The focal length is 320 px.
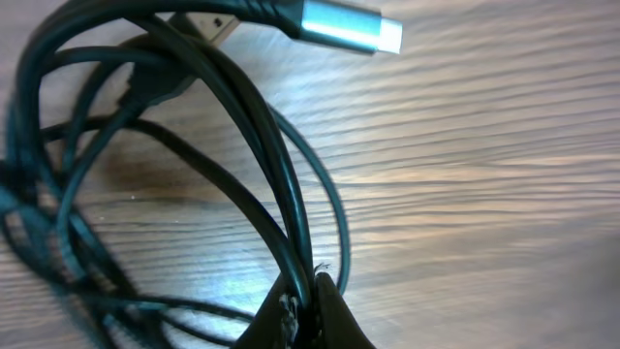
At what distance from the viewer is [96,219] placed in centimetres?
16.7

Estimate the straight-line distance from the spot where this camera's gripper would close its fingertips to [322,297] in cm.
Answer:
2.2

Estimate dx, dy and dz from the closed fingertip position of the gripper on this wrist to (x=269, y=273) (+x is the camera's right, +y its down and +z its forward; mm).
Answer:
(-25, 29, 104)

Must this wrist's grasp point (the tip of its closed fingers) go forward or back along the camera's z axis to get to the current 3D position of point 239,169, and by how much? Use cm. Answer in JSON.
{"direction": "forward", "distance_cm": 8.4}

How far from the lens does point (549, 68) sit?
0.214 metres

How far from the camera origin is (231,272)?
0.634 feet

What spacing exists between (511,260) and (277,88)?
0.224 meters

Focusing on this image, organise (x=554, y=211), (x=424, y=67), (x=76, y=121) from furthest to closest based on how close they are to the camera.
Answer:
(x=554, y=211), (x=424, y=67), (x=76, y=121)

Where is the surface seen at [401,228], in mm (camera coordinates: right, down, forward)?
(62, 36, 215)

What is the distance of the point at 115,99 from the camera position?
0.156 m

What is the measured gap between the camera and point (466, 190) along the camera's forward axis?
0.725 feet

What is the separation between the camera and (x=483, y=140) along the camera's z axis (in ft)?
0.704

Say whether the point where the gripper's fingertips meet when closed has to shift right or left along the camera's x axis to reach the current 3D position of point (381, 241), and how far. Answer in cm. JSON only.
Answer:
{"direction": "right", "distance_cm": 4.9}

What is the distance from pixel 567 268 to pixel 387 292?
0.169m

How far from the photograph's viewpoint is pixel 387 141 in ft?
0.647

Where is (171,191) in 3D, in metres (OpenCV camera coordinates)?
(-0.077, 0.009, 0.173)

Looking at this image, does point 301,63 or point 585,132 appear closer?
point 301,63

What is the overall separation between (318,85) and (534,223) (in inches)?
8.00

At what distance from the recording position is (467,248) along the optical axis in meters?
0.234

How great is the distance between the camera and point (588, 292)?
0.280 metres

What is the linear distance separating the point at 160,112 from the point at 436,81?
162mm

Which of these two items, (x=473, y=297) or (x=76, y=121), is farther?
(x=473, y=297)

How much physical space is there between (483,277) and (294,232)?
0.713ft

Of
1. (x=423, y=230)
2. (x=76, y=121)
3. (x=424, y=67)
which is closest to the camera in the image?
(x=76, y=121)

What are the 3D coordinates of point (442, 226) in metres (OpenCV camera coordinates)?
(0.093, 0.037, 0.223)

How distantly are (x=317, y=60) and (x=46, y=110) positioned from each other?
13.7 centimetres

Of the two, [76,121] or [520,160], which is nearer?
[76,121]
